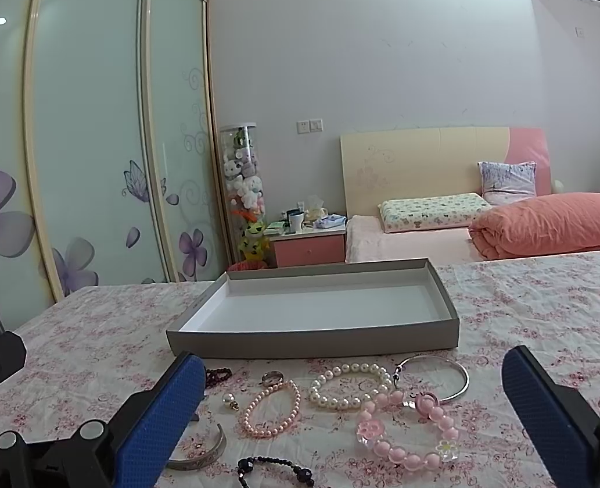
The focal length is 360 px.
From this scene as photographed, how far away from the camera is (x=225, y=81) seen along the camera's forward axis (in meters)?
2.361

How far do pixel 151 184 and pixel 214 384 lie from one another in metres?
1.560

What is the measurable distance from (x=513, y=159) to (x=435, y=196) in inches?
25.13

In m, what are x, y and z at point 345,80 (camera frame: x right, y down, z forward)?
(0.279, -1.110, 2.247)

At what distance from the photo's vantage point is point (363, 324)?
0.418 m

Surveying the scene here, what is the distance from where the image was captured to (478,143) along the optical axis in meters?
2.136

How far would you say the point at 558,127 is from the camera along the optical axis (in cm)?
205.5

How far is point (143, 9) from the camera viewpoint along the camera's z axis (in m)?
1.449

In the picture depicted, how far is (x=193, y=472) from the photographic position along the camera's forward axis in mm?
225

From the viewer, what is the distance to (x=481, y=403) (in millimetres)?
248

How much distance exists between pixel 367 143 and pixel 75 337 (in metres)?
2.122

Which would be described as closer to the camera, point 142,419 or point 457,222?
point 142,419

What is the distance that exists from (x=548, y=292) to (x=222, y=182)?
233.0 centimetres

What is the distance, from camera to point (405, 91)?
2.203 metres

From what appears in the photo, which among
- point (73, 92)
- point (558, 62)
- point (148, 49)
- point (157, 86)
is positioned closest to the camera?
point (73, 92)

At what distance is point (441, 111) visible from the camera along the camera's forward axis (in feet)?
7.199

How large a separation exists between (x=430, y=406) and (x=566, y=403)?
8.58 inches

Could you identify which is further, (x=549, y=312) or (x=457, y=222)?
(x=457, y=222)

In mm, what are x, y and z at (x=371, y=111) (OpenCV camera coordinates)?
(462, -898, 2274)

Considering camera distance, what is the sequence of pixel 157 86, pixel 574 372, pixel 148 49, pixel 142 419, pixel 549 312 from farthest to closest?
pixel 157 86
pixel 148 49
pixel 549 312
pixel 574 372
pixel 142 419

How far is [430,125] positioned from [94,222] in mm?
2085

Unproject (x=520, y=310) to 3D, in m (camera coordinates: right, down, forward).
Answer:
(0.268, 0.082, 0.375)

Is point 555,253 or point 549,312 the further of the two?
point 555,253
